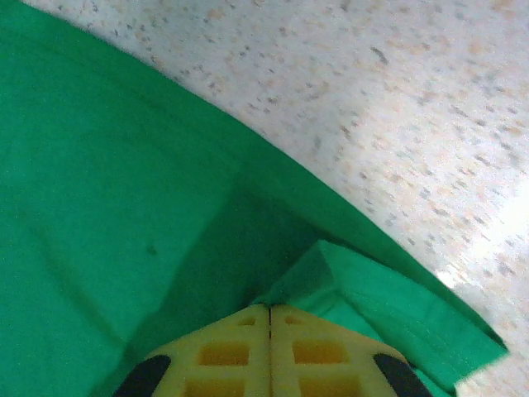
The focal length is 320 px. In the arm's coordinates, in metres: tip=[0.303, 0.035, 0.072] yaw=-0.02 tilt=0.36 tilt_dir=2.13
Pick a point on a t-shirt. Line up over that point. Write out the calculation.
T-shirt: at (107, 207)
Where the gripper would land: (295, 258)
Error right in the image ≈ -0.095 m
Error up in the image ≈ 0.021 m
Image right, in the arm's axes = (cos(yaw), sin(yaw)) = (cos(-0.02), sin(-0.02)) = (1.000, -0.020)
Image up, in the arm's axes = (-sin(yaw), cos(yaw)) = (0.020, 1.000)
Move = error right * image right + error up * image up = -0.095 * (1.000, -0.020) + 0.021 * (0.020, 1.000) = (-0.095, 0.023) m
New position = tip + move = (0.303, 0.035) + (-0.095, 0.023) = (0.208, 0.058) m
Length of the move = sqrt((-0.095)^2 + 0.023^2) = 0.098 m
Lined up already (within 0.02 m)? 0.098 >= 0.02, so no
